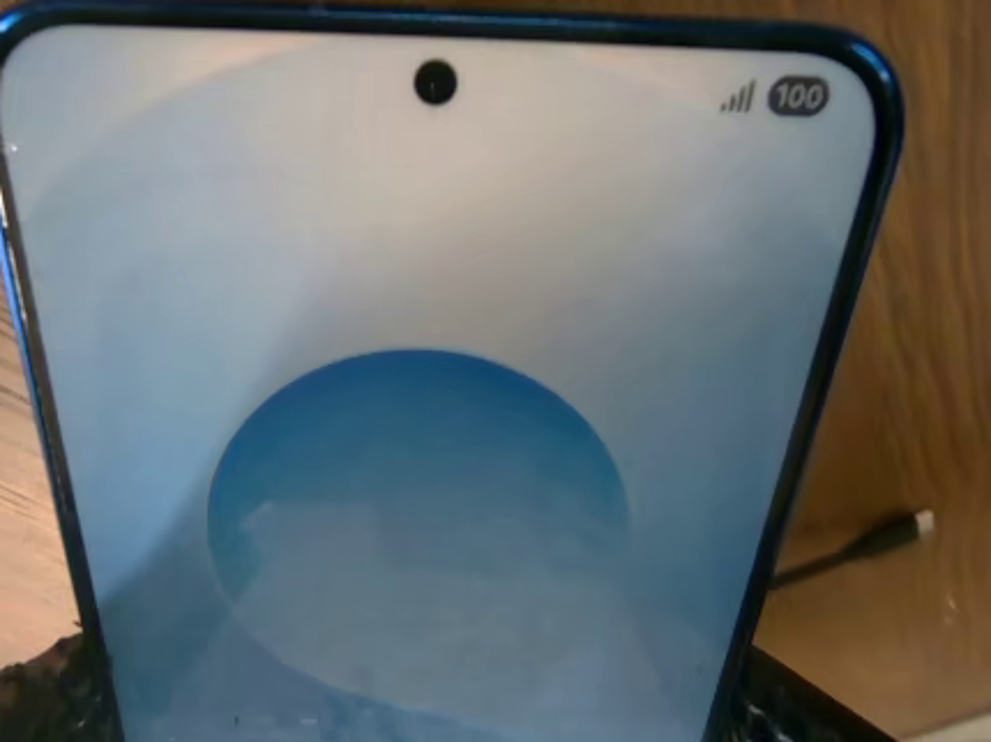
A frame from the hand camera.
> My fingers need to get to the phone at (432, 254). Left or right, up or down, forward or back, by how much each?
Looks like 0.1 cm to the right, 5.6 cm up and 0.5 cm back.
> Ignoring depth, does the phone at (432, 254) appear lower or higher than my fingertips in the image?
The phone at (432, 254) is higher in the image.
